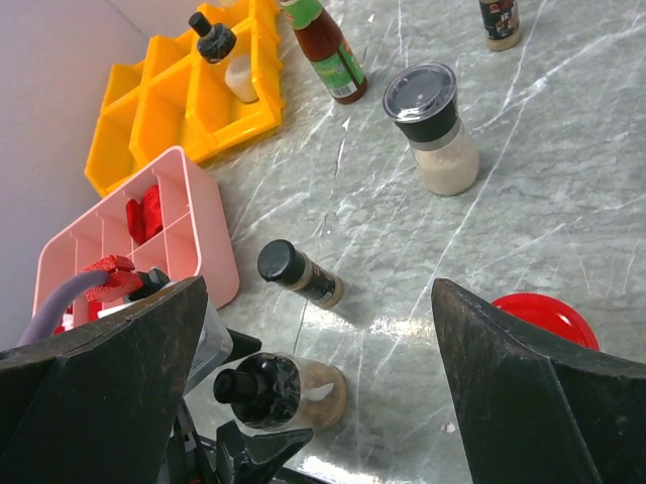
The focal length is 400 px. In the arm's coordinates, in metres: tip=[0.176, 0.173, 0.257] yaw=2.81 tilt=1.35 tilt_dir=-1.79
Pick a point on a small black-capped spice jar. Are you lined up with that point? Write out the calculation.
Small black-capped spice jar: pixel (284, 266)
Going straight down, the gripper lands at: (461, 371)
Offset right in the image ≈ -0.120 m
Offset up in the image ≈ 0.084 m
Image right, in the arm's axes = (cos(yaw), sin(yaw)) = (cos(2.81), sin(2.81)) = (-0.946, 0.326)
Image up, in the arm's axes = (-sin(yaw), cos(yaw)) = (-0.326, -0.946)
Move = offset right × image right + offset up × image up = -0.120 × (-0.946, 0.326) + 0.084 × (-0.326, -0.946) = (0.086, -0.119) m
Target = tip + move = (0.176, 0.173) + (0.086, -0.119) = (0.262, 0.054) m
Distance to move = √(0.086² + (-0.119)²) = 0.147 m
Lined up (within 0.02 m)? 0.147 ≥ 0.02, so no
